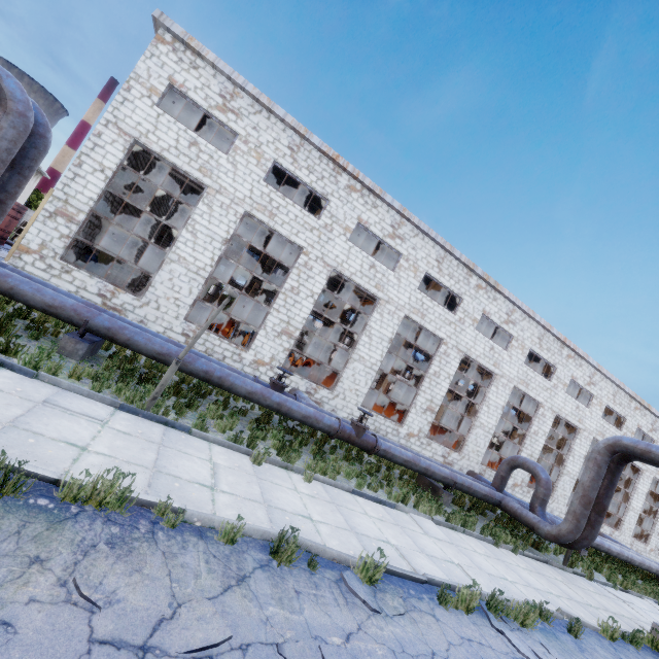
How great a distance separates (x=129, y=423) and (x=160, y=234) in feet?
84.7

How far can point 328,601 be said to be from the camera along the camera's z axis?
4.26m

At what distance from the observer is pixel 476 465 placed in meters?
19.3

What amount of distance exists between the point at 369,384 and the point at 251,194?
1019 centimetres

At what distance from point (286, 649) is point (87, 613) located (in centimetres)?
185

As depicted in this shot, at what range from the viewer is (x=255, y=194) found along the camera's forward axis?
13.8 m

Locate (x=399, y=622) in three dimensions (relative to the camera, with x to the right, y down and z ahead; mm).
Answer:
(963, 4060, 4566)

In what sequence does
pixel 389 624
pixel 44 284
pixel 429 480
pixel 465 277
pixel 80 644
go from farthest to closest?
pixel 465 277
pixel 429 480
pixel 44 284
pixel 389 624
pixel 80 644

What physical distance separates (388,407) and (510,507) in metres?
8.31

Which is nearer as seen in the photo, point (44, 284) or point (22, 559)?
point (22, 559)

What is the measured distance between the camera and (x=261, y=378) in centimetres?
1437

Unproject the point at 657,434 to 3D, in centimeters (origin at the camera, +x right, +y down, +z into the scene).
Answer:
(2594, 827, 2606)

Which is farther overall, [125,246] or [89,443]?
[125,246]

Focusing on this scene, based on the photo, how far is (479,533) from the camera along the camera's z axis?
10875 mm

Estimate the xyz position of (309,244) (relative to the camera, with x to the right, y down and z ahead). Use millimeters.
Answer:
(-898, -3799, 14734)

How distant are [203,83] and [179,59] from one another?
3.52ft

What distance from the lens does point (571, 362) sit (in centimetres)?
2175

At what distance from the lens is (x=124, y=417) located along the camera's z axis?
21.3 ft

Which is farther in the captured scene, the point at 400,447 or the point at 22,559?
the point at 400,447

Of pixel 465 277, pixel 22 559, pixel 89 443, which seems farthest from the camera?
pixel 465 277

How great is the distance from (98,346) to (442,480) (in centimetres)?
1259

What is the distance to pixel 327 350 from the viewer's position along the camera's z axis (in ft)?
120

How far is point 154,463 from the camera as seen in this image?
540 cm
